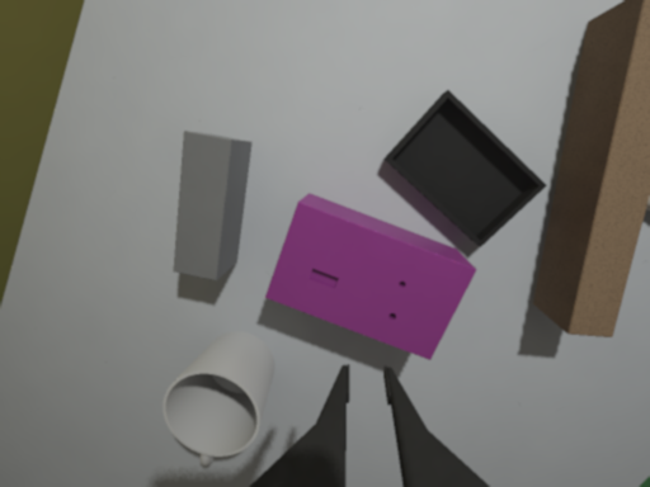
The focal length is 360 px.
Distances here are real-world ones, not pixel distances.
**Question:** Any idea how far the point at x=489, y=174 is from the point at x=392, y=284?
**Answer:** about 0.13 m

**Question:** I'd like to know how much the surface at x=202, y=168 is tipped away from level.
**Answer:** about 0°

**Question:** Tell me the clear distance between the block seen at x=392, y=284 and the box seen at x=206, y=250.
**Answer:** about 0.04 m

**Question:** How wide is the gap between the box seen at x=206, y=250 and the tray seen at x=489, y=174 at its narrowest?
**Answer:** about 0.12 m

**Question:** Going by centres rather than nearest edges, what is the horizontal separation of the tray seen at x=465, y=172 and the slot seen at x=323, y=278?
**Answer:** about 0.14 m

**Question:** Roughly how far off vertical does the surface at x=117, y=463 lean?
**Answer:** about 90°

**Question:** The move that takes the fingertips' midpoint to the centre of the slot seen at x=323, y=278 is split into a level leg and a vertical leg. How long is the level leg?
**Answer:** about 0.03 m

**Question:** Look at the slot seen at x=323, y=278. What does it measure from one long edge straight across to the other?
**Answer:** about 0.01 m

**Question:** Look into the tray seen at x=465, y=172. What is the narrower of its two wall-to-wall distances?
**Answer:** about 0.06 m

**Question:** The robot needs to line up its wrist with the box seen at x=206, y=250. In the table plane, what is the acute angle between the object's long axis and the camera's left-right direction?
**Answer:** about 80°

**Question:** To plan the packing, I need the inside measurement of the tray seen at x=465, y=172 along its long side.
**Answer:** about 0.10 m

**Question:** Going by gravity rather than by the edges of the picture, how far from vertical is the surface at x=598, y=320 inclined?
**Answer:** about 90°

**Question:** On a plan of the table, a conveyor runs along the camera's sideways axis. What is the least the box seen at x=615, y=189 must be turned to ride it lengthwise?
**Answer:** about 88°

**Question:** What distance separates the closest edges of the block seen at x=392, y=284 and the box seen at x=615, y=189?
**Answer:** about 0.08 m

